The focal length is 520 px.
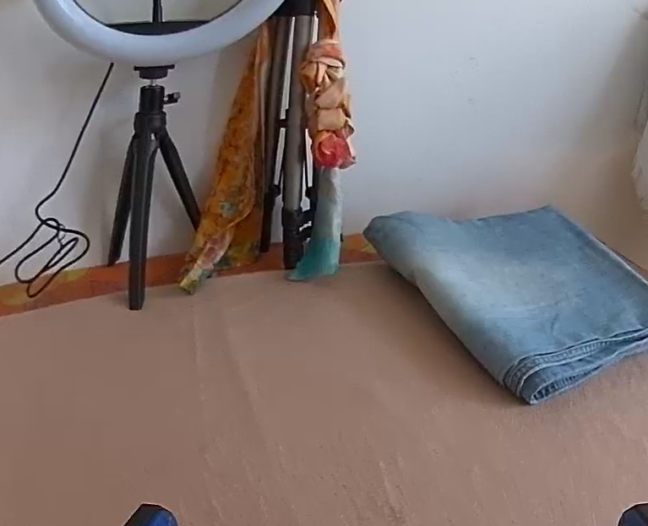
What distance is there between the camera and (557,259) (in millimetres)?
518

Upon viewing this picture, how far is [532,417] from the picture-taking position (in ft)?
1.14

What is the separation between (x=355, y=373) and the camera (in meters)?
0.40

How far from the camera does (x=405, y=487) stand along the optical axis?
11.41 inches

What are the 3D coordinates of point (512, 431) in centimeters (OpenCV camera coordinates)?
(13.1, 11.6, 33.3)

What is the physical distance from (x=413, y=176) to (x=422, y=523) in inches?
16.01

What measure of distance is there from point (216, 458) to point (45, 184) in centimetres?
29.3

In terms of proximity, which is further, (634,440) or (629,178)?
(629,178)

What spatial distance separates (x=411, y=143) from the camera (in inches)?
22.18

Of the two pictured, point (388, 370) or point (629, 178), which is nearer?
point (388, 370)

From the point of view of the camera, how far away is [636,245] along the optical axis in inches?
28.80

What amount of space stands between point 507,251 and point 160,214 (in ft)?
1.18

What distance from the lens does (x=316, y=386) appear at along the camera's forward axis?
38.0 centimetres

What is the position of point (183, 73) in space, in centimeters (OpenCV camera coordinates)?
(-13.3, -18.0, 45.5)

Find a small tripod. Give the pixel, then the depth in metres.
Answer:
(142,148), 0.401 metres

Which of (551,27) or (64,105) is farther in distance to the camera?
(551,27)

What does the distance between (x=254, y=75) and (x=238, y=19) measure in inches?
3.67

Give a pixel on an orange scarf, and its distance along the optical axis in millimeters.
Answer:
(331, 108), 441 millimeters

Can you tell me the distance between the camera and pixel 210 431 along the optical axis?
0.34m
